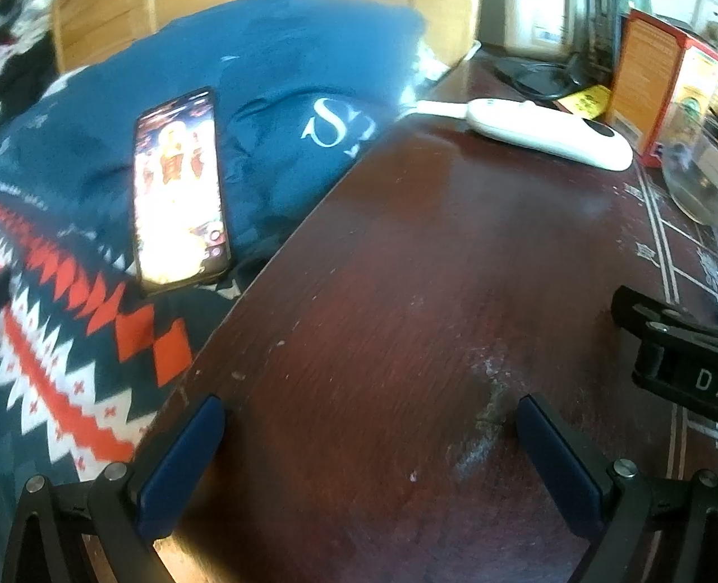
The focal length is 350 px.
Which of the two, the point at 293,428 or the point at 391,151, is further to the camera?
the point at 391,151

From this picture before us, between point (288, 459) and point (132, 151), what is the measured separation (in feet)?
0.90

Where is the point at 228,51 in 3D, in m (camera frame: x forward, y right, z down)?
(0.250, -0.125, -0.226)

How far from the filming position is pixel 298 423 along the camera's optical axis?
11.1cm

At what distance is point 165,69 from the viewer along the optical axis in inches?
9.93

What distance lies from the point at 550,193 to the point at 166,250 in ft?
0.84

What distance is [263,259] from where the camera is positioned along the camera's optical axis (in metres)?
0.22

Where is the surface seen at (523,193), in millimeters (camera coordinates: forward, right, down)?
(180, 95, -58)

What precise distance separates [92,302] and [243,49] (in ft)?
0.83

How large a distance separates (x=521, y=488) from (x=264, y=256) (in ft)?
0.64

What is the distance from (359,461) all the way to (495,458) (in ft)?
0.15

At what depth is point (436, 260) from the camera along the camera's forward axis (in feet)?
0.50

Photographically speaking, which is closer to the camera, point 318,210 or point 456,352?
point 456,352

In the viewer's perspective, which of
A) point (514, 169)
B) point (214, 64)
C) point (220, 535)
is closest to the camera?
point (220, 535)

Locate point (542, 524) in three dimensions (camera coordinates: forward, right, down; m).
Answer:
(0.082, 0.059, 0.076)

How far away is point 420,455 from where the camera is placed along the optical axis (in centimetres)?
10.2

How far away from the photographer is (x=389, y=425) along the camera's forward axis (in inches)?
4.31

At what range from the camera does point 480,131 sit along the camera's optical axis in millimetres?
211

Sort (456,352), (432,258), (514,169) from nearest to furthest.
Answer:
(456,352) → (432,258) → (514,169)

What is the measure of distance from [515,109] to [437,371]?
194 mm

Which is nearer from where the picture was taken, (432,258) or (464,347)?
(464,347)

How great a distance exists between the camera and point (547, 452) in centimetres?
7.9

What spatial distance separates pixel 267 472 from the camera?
0.10 meters
